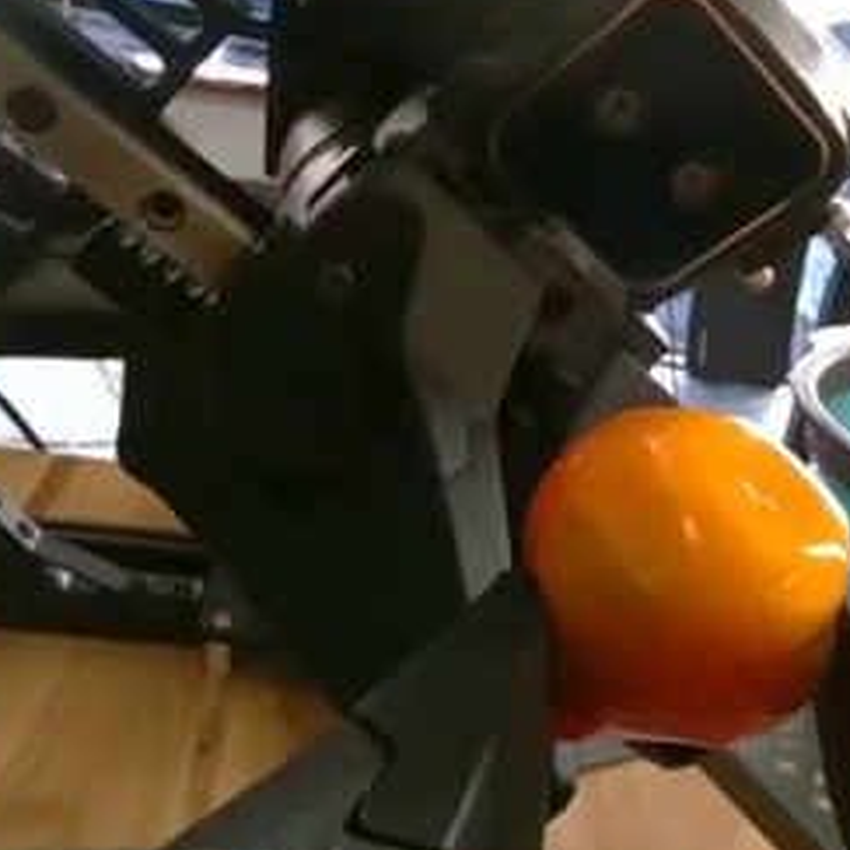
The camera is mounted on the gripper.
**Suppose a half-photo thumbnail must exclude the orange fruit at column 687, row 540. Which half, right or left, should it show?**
left

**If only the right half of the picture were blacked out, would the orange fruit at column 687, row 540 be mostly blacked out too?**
yes

